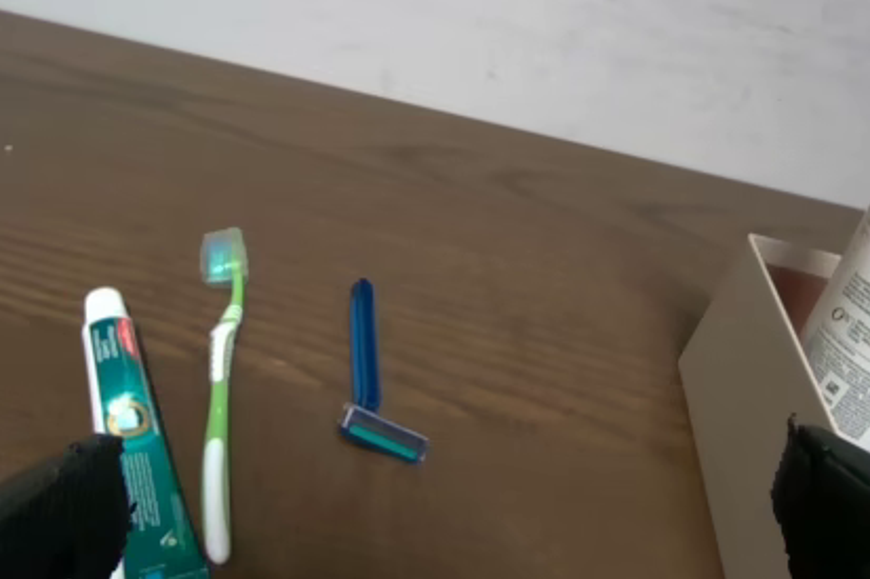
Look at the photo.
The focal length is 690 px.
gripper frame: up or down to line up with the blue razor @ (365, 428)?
Down.
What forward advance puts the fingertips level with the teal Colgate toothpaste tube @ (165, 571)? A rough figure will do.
8 centimetres.
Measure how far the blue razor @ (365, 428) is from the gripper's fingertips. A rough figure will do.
21 centimetres.
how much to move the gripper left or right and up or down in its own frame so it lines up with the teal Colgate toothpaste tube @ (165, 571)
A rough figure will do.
Left: 9 centimetres, then down: 13 centimetres.
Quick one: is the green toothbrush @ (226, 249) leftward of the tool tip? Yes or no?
Yes.
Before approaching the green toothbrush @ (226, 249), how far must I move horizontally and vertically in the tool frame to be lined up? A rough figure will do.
Left: 12 centimetres, then down: 10 centimetres.
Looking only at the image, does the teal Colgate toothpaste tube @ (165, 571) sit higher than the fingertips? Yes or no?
No.
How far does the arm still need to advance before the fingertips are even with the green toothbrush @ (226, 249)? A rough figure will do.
26 centimetres.
